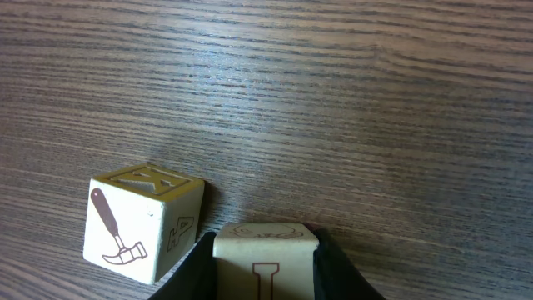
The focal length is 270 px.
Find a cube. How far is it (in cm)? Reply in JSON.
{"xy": [145, 197], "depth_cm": 8.5}
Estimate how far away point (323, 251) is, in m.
0.076
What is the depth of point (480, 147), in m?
0.088
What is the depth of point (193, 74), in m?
0.108
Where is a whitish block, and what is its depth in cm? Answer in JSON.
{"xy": [261, 250], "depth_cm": 7.6}
